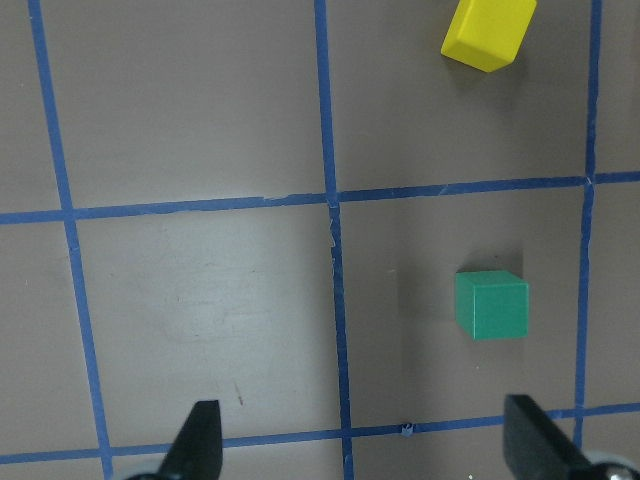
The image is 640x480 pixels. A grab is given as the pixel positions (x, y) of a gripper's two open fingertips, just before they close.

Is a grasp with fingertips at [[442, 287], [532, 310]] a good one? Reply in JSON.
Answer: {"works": true}

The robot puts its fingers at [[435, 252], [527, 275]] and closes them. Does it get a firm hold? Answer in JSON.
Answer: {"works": false, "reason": "slips"}

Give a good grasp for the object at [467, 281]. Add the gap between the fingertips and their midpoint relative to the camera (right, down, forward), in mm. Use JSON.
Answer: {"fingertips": [[482, 345], [493, 254]], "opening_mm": 88, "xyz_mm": [152, 57, 429]}

